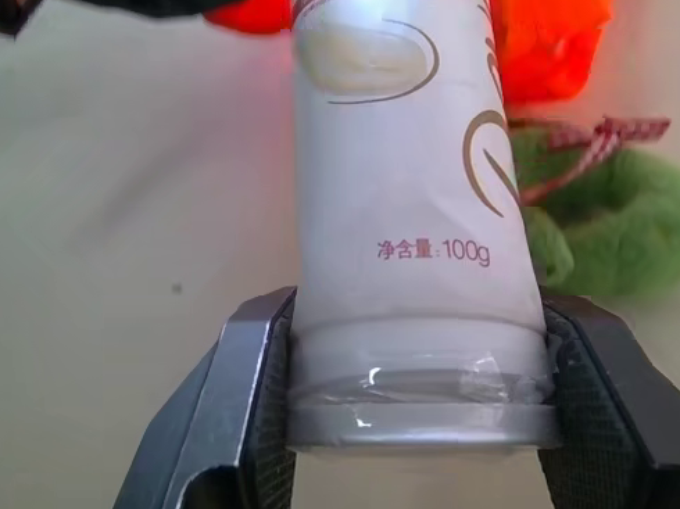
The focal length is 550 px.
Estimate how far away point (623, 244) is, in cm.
13.7
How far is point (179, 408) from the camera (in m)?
0.06
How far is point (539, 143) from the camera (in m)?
0.15
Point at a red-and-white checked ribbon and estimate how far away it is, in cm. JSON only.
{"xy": [614, 133], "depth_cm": 15.2}
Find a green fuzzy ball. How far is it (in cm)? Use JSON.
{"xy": [629, 228], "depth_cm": 13.8}
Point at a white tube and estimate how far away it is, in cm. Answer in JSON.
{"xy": [419, 325], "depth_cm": 7.1}
